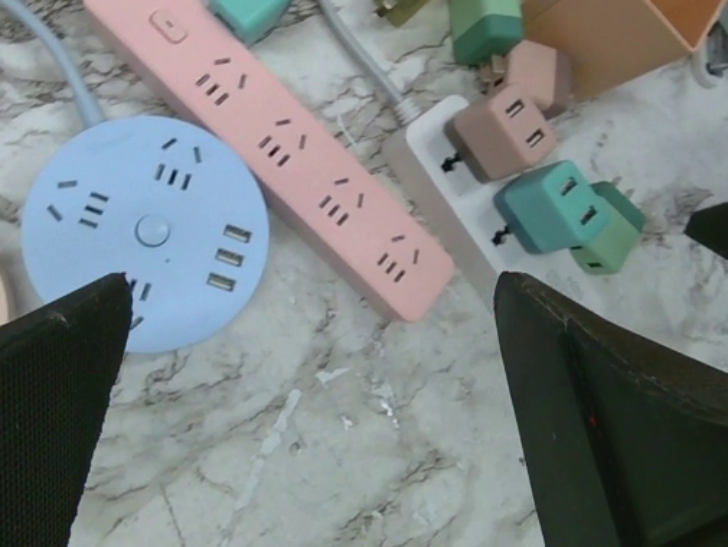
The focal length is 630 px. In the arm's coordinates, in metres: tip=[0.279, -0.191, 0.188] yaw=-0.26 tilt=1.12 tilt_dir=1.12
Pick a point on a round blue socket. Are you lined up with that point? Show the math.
Round blue socket: pixel (146, 233)
Going straight down, the gripper lands at: (204, 314)
Error right in the picture ~ -0.028 m
Error up in the picture ~ 0.036 m
Picture right, in the arm's axes = (cos(yaw), sin(yaw)) = (cos(-0.26), sin(-0.26)) = (0.966, -0.257)
Picture up, in the arm's axes = (-sin(yaw), cos(yaw)) = (0.257, 0.966)
Move = error right * picture right + error up * picture up = -0.028 * (0.966, -0.257) + 0.036 * (0.257, 0.966) = (-0.018, 0.042) m
Target = tip + move = (0.279, -0.191) + (-0.018, 0.042) = (0.261, -0.149) m
Length of the move = sqrt((-0.018)**2 + 0.042**2) = 0.046 m
Lined up (within 0.02 m)? 0.046 >= 0.02, so no
